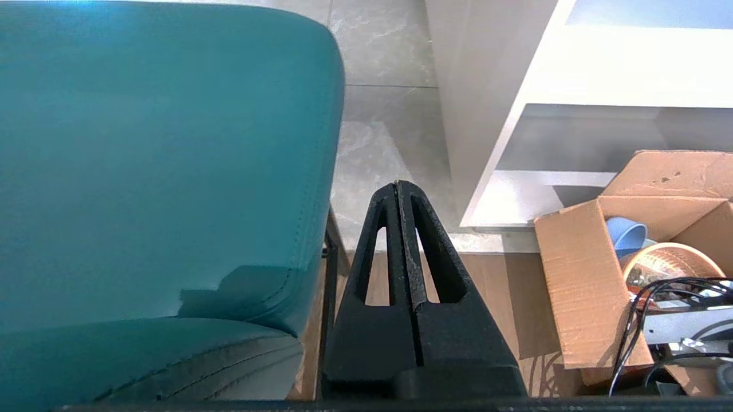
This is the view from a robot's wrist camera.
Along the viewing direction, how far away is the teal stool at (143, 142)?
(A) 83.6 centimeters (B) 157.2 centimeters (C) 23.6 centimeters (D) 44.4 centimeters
C
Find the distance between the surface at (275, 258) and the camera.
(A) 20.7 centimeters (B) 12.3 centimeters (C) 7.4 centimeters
A
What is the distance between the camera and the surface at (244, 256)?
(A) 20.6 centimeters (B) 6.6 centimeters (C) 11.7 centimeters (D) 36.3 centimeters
A
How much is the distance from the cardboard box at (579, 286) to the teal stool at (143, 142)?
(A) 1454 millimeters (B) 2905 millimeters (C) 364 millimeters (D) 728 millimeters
D
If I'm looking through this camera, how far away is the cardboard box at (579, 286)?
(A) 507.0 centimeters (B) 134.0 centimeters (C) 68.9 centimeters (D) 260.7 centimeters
C
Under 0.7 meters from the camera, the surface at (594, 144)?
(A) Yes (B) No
B
